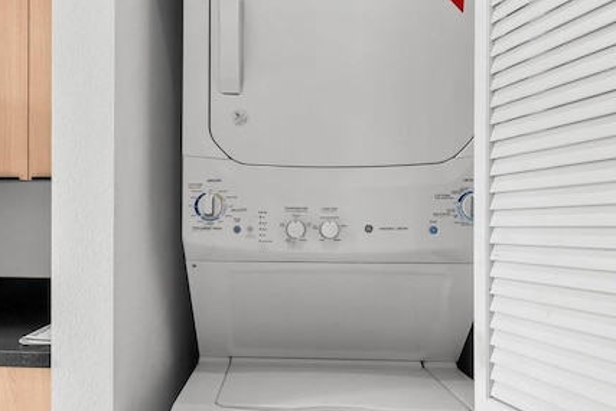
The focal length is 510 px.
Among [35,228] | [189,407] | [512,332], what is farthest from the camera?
[35,228]

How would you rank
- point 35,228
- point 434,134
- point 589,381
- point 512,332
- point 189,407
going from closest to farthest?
point 589,381, point 512,332, point 189,407, point 434,134, point 35,228

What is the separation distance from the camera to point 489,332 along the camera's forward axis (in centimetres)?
92

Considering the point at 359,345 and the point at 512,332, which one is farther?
the point at 359,345

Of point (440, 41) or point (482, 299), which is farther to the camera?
point (440, 41)

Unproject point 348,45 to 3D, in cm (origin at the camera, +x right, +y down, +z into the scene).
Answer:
(10, -40, 132)

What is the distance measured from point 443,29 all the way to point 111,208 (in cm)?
91

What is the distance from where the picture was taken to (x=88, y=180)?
3.47 ft

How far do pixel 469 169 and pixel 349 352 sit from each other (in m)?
0.59

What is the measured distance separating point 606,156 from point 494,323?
35cm

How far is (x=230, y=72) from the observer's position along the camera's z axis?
131cm

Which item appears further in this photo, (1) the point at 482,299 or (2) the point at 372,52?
(2) the point at 372,52

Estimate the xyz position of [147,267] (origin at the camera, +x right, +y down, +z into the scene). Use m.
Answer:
(-0.40, 0.15, 1.26)

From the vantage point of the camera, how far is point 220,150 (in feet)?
4.33

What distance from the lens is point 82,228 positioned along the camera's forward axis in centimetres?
106

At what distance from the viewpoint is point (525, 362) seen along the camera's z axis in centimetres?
83

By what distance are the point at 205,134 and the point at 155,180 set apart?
0.58ft

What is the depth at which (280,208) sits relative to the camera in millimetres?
1315

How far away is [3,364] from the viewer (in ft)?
4.31

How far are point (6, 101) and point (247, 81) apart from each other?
0.94 m

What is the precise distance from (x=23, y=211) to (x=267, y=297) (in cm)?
126

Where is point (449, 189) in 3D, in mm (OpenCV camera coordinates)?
(357, -39, 1300)

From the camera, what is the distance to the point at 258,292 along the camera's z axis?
135 centimetres
